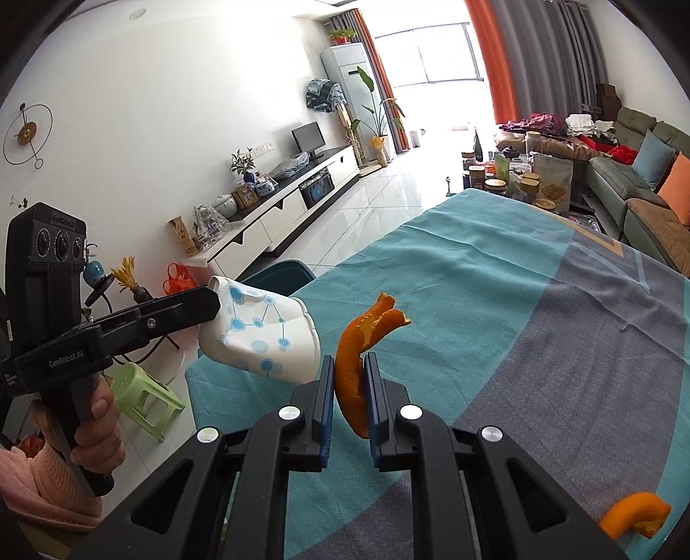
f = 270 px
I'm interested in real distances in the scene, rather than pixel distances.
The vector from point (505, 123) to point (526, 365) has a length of 339 cm.
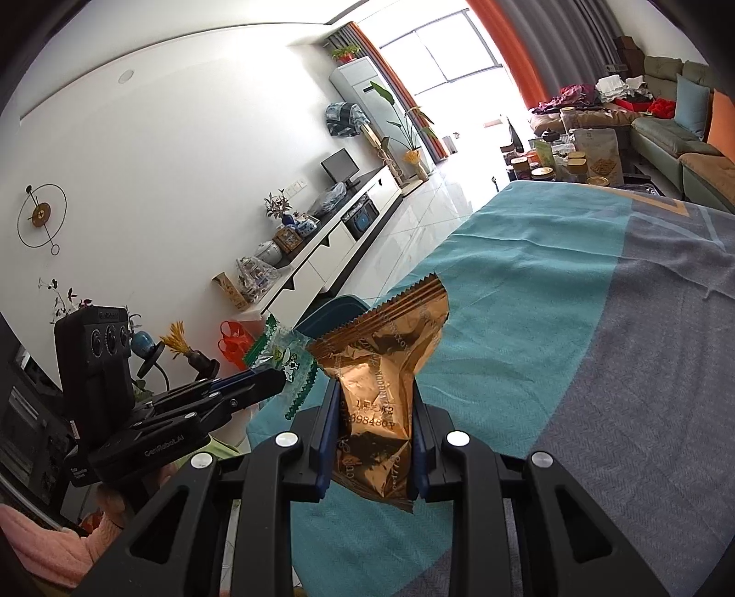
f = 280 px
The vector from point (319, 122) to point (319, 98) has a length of 38 cm.
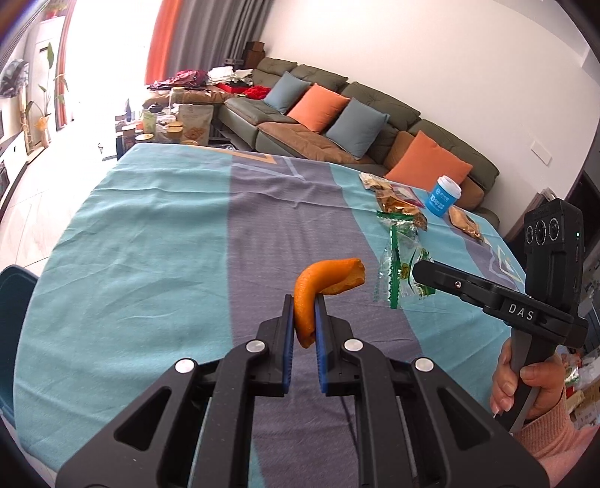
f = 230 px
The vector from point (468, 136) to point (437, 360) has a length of 161 cm.
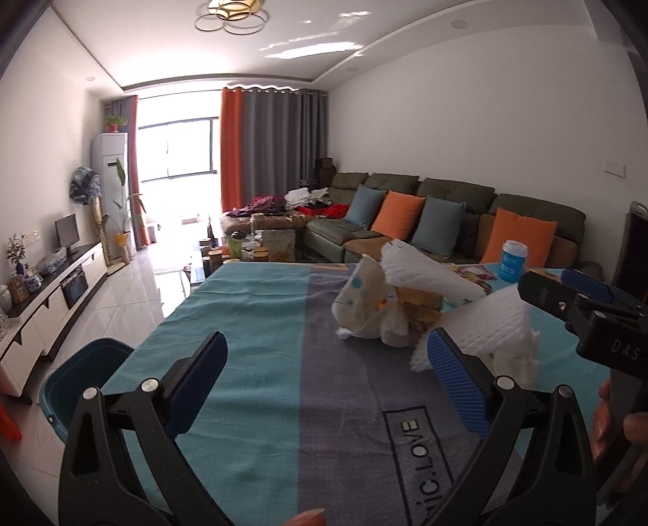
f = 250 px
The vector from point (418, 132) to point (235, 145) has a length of 238 cm.
